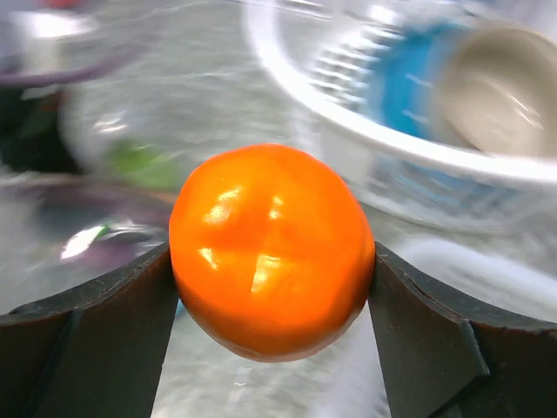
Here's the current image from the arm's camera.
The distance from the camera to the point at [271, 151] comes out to 123 millimeters.
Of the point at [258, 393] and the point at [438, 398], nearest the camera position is the point at [438, 398].
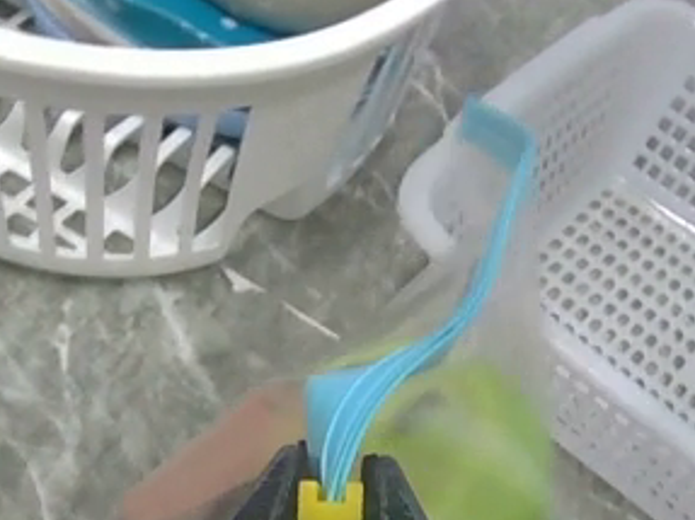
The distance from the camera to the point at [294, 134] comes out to 421 millimeters.
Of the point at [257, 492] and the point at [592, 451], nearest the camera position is the point at [257, 492].
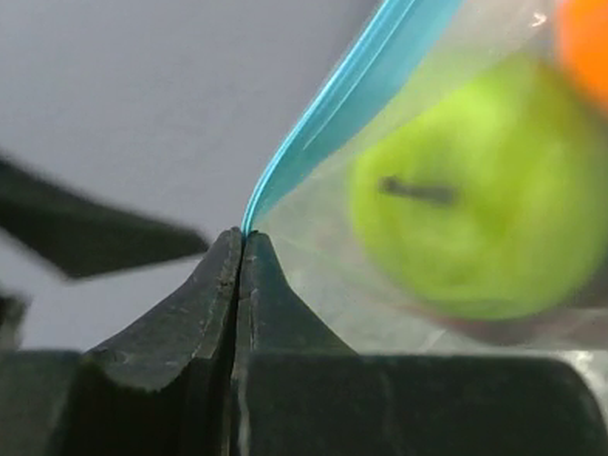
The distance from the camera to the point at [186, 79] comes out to 503 millimeters.
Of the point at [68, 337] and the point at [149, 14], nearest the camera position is the point at [149, 14].
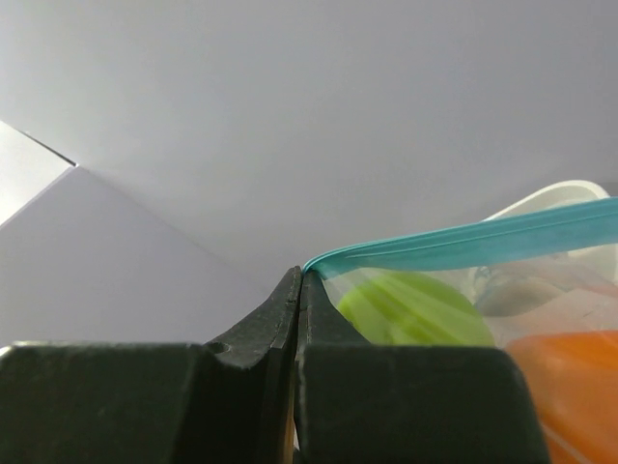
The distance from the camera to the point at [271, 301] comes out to 107 millimeters.
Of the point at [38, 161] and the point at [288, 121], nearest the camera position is the point at [288, 121].
